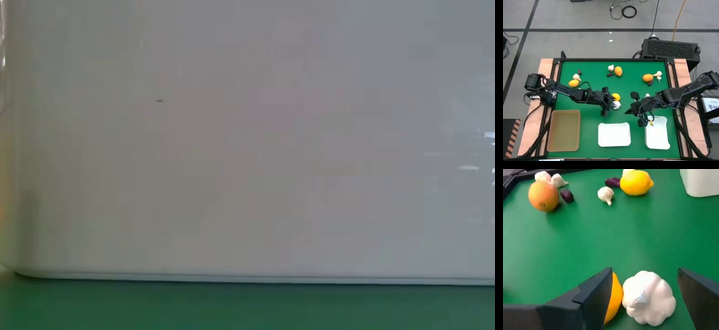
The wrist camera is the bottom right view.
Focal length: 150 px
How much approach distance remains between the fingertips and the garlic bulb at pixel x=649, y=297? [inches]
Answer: 0.9
